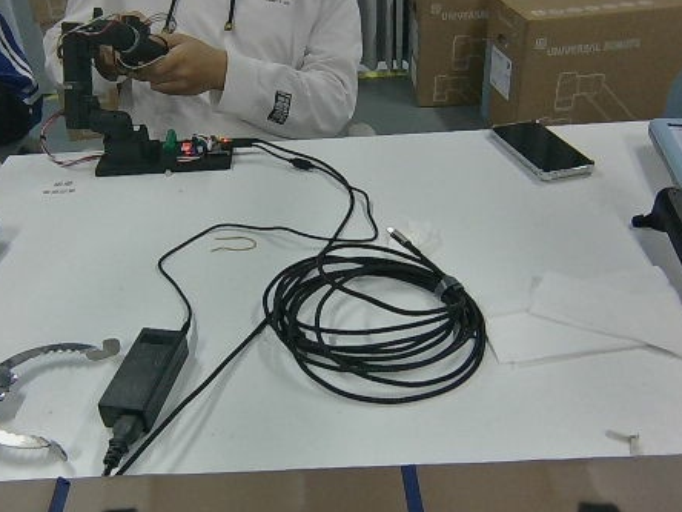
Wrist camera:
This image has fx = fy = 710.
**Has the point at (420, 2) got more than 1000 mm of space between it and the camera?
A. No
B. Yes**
B

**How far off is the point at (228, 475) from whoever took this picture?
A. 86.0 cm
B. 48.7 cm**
B

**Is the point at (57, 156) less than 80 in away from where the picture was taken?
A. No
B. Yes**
B

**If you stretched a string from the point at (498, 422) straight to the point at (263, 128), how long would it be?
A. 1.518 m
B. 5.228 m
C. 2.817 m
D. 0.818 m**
D

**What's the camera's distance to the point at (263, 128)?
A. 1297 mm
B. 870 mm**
A

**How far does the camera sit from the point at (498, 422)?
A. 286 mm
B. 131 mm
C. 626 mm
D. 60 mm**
C

